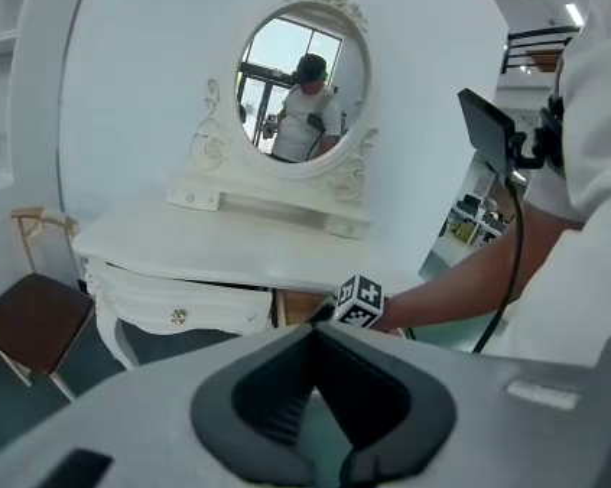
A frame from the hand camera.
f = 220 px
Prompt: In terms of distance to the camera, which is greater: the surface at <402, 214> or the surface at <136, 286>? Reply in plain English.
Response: Looking at the surface at <402, 214> and the surface at <136, 286>, the one further back is the surface at <402, 214>.

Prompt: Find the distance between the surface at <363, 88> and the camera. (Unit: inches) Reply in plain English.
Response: In this image, the depth of the surface at <363, 88> is roughly 27.3 in.

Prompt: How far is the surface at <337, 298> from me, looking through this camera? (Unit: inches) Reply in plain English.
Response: Relative to the camera, the surface at <337, 298> sits at a depth of 16.5 in.

